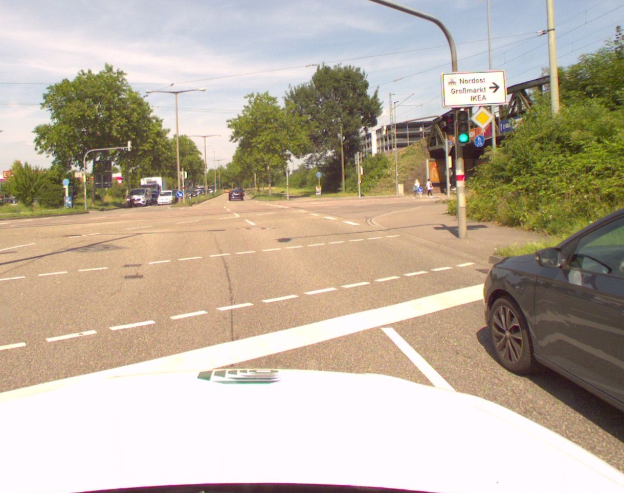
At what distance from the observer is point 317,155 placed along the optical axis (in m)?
65.9

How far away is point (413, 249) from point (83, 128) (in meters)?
41.7

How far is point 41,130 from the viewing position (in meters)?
41.7

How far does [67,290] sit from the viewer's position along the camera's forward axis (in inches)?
273

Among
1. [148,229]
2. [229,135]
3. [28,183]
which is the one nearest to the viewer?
[148,229]

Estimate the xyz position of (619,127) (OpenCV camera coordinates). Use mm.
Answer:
(8909, -3583, 16093)

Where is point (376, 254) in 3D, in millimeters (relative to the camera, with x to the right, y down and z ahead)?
(1227, 141, 10595)

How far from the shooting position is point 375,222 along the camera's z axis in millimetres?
18547

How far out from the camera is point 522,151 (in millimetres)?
17148

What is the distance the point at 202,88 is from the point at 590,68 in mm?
30339

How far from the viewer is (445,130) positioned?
58203 millimetres

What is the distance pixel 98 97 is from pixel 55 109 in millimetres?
4143

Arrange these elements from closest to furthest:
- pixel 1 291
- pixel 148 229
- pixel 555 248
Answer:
pixel 555 248
pixel 1 291
pixel 148 229

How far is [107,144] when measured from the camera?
1880 inches

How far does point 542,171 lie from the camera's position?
53.0ft

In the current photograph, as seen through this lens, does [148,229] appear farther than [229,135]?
No

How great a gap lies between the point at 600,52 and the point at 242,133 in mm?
39277

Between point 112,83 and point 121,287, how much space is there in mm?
42117

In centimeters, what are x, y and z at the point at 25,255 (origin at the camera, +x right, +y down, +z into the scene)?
(-660, 26, 1061)

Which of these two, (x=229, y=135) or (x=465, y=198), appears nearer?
(x=465, y=198)

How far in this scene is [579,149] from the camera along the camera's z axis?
1690 centimetres

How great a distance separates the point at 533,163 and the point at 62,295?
47.1ft
